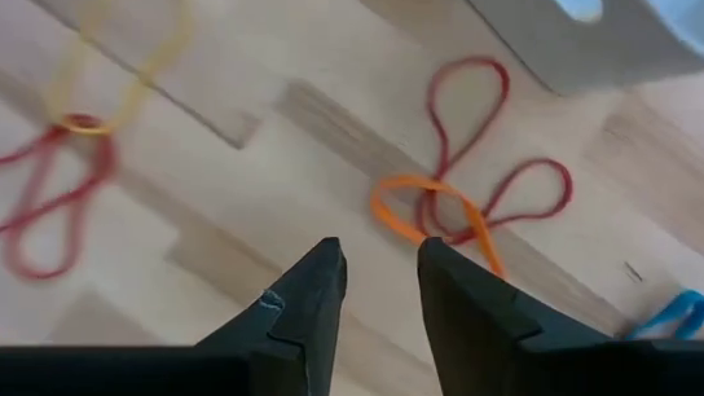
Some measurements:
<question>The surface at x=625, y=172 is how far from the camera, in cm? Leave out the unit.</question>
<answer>19.7</answer>
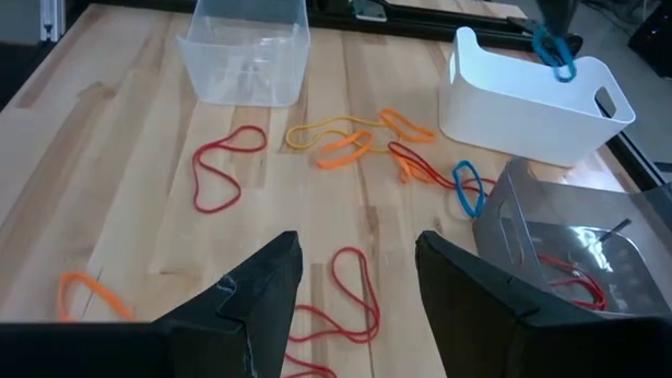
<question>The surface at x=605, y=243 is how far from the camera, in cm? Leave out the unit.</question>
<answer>36.9</answer>
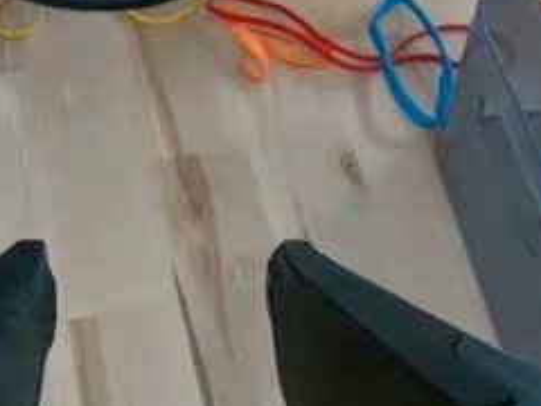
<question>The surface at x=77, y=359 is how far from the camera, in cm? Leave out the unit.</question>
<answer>27.3</answer>
